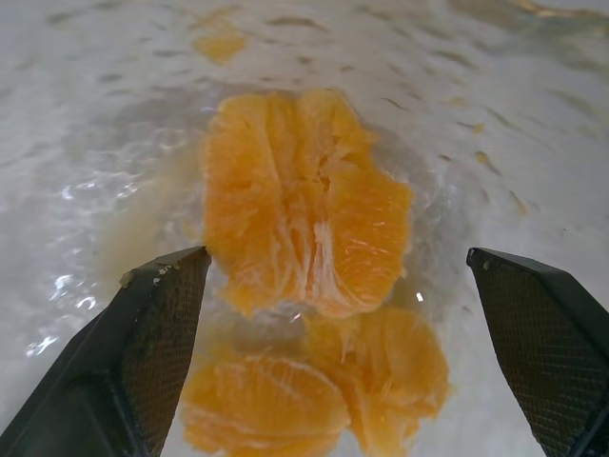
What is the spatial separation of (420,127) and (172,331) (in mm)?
82

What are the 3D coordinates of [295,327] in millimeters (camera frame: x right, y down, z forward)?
(-2, 30, 118)

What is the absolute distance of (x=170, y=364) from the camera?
7.6 cm

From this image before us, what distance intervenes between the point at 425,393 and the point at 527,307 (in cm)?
5.1

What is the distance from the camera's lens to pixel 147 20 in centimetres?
9.0

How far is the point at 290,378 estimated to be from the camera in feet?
0.373

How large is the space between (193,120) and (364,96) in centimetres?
4.6

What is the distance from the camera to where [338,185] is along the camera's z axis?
0.093 meters

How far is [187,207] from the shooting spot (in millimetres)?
108

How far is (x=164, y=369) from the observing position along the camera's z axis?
7.3 cm

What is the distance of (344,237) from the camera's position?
93 mm

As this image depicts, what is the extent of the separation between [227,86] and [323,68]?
0.025 m

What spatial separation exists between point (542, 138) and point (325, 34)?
67 millimetres

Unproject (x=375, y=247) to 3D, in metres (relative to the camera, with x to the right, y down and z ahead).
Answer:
(0.018, 0.004, 0.094)

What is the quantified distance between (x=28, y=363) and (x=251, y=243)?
8.4 centimetres

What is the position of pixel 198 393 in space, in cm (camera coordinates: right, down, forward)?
(-3.1, 5.0, 11.4)

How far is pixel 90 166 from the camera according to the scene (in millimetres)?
106

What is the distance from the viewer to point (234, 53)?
95 millimetres
